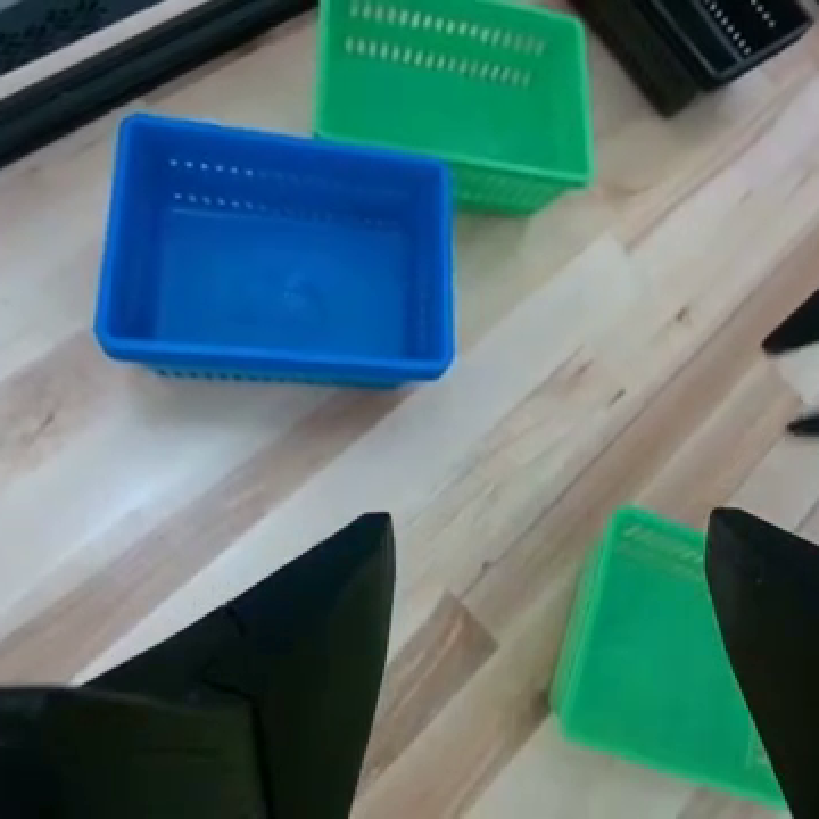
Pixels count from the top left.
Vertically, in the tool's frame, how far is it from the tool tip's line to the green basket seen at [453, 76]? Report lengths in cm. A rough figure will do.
Up by 10 cm

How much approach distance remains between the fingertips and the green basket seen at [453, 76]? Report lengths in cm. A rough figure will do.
42 cm

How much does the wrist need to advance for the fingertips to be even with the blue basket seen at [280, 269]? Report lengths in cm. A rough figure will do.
30 cm

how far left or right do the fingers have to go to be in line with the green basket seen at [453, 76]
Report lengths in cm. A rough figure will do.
Left by 3 cm

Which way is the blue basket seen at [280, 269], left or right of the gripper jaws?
Left

